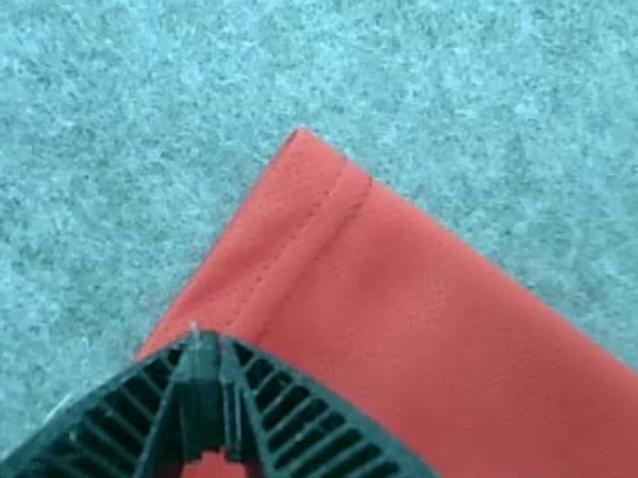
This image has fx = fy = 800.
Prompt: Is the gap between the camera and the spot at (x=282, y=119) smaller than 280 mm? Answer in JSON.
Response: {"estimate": true}

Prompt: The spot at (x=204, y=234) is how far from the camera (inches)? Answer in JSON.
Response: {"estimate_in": 6.4}

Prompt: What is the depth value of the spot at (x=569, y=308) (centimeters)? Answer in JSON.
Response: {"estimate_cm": 18.2}

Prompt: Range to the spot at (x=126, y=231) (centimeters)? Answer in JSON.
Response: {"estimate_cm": 15.9}

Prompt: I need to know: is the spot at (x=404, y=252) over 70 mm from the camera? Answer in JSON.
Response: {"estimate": true}

